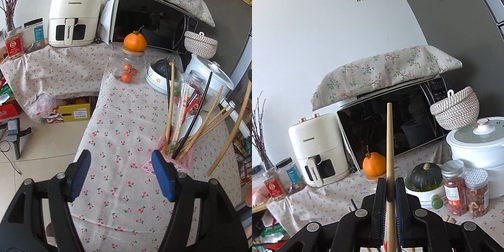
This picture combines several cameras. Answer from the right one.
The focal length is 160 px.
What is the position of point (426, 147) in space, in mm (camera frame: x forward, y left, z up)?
(658, -210, -90)

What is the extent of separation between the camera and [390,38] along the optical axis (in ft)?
2.87

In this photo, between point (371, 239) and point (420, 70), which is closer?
point (371, 239)

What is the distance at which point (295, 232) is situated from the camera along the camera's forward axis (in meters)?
0.59

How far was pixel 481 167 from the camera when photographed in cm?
30.7

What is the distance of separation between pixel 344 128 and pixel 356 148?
0.09 meters

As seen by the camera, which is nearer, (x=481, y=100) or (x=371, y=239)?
(x=371, y=239)

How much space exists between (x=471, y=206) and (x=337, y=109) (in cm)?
75.8

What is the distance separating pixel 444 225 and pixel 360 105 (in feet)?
1.73

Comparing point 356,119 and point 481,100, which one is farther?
point 481,100

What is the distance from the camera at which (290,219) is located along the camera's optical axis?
1.903 ft

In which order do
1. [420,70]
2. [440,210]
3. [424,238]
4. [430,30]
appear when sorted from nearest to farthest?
1. [424,238]
2. [440,210]
3. [420,70]
4. [430,30]

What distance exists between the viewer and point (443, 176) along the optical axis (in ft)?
1.08

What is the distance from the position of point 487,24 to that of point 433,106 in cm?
42.1

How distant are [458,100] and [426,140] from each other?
9.89 inches

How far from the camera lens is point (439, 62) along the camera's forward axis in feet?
1.83

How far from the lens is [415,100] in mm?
596

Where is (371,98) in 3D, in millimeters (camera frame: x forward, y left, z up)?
(567, 23, 99)

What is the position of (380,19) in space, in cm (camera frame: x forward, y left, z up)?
(85.6, 0.4, 69.8)

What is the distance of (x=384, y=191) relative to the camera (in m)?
0.10

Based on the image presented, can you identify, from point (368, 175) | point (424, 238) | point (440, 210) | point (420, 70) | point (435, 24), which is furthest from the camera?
point (435, 24)

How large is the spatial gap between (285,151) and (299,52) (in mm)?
607

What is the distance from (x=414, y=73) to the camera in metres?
0.56
